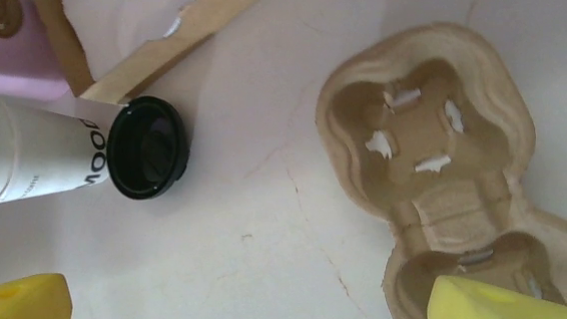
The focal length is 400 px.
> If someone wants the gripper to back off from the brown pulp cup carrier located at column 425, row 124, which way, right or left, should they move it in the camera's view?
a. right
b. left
b
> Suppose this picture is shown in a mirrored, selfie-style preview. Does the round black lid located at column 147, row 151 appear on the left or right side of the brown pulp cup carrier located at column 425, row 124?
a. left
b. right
b
